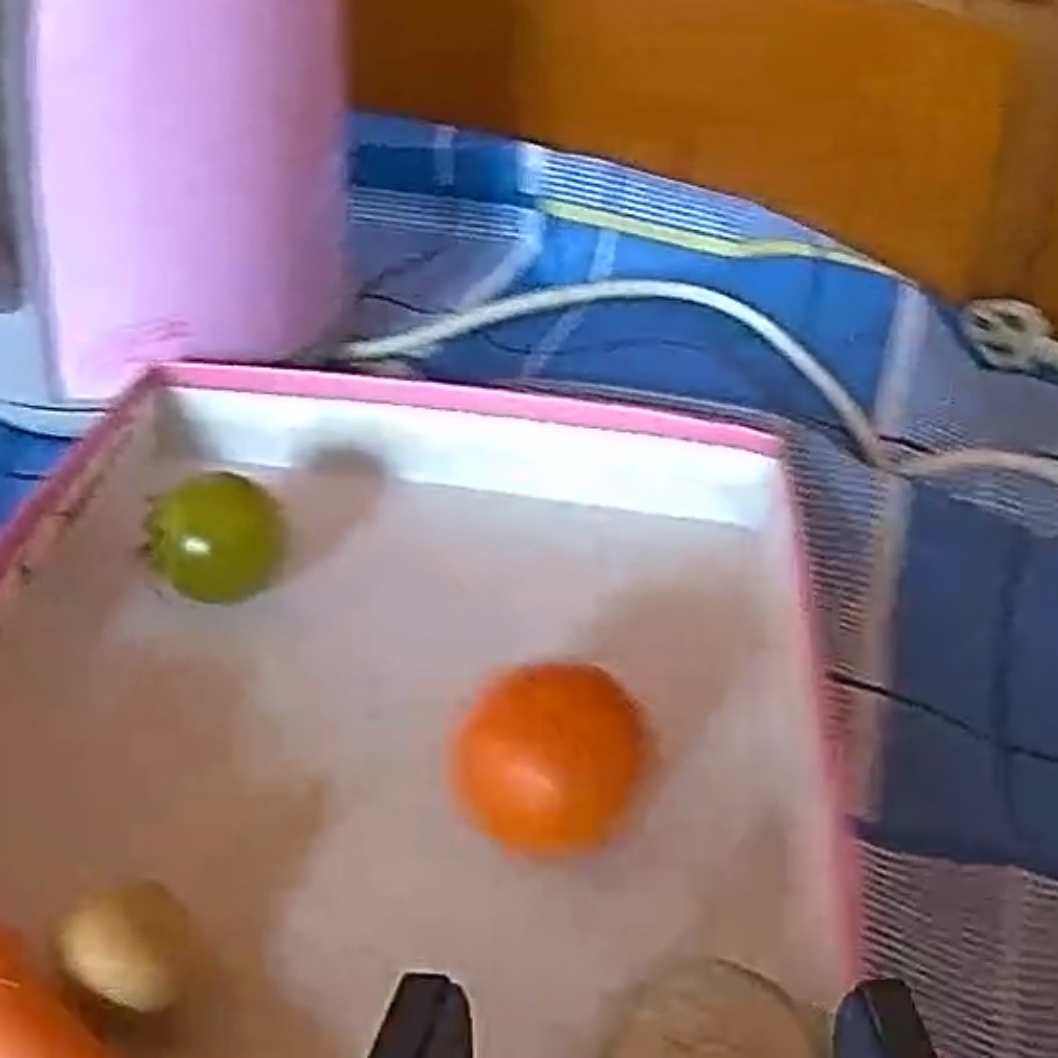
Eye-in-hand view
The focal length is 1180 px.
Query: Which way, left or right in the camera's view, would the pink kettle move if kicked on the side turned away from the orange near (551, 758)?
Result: right
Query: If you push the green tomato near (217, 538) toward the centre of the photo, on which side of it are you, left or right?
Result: left
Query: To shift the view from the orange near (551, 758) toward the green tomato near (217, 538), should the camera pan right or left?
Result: left
